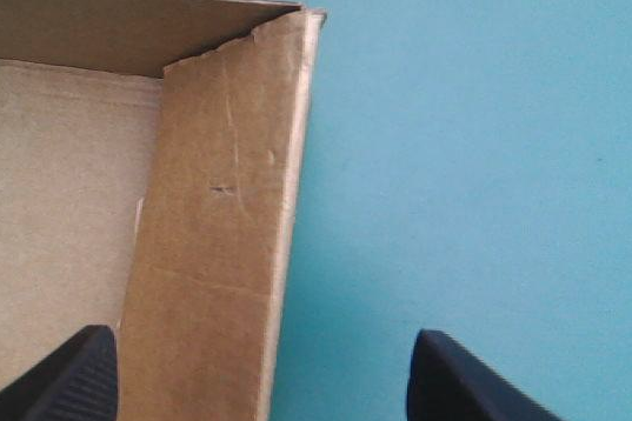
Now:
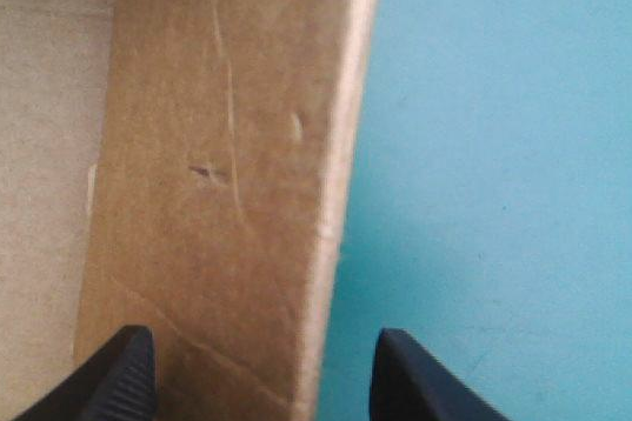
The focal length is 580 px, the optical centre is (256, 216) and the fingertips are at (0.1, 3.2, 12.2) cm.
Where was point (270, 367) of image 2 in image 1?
[258, 281]
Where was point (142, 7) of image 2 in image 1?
[181, 101]
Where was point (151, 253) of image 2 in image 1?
[184, 243]
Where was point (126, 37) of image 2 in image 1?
[169, 118]
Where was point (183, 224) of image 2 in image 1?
[206, 221]
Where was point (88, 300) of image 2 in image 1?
[135, 287]
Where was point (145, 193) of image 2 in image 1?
[180, 208]
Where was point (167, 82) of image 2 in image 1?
[197, 142]
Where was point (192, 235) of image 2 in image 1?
[212, 226]
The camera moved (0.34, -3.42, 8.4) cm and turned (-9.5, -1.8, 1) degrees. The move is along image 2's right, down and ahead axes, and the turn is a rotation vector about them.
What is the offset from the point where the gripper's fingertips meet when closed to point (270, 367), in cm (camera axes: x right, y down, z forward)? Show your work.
Same point in image 1: (258, 281)
Lens distortion: small
With the camera's turn undone = (258, 281) rotated by (9.5, 1.8, -1) degrees = (277, 184)
Shift in y = 184 − 367 = -183 px
Pixels from centre = 184 − 216 = -32 px
Depth = (focal length × move down − pixels from centre × move ahead) ÷ shift = (580 × (-3.42) − (-32) × 8.4) ÷ (-183) = (-1983.6 − (-268.8)) ÷ (-183) = -1714.8 ÷ (-183) = 9.4 cm
Right of the camera = (x − centre x) × depth ÷ focal length = (270 − 256) × 9.4 ÷ 580 = 0.2 cm
Down from the camera = (y − centre y) × depth ÷ focal length = (367 − 216) × 9.4 ÷ 580 = 2.4 cm
Offset = (right, down, depth) − fingertips = (0.2, 2.4, 9.4) − (0.1, 3.2, 12.2) = (0.1, -0.8, -2.8) cm
Would closing now pinch that exact spot? maybe
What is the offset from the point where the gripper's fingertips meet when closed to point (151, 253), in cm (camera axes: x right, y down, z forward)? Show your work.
Same point in image 1: (184, 243)
Lens distortion: small
With the camera's turn undone = (184, 243) rotated by (9.5, 1.8, -1) degrees = (202, 148)
Shift in y = 148 − 253 = -105 px
Pixels from centre = 148 − 216 = -68 px
Depth = (focal length × move down − pixels from centre × move ahead) ÷ shift = (580 × (-3.42) − (-68) × 8.4) ÷ (-105) = (-1983.6 − (-571.2)) ÷ (-105) = -1412.4 ÷ (-105) = 13.5 cm
Right of the camera = (x − centre x) × depth ÷ focal length = (151 − 256) × 13.5 ÷ 580 = -2.4 cm
Down from the camera = (y − centre y) × depth ÷ focal length = (253 − 216) × 13.5 ÷ 580 = 0.9 cm
Offset = (right, down, depth) − fingertips = (-2.4, 0.9, 13.5) − (0.1, 3.2, 12.2) = (-2.5, -2.3, 1.3) cm
Would closing now pinch that exact spot? no
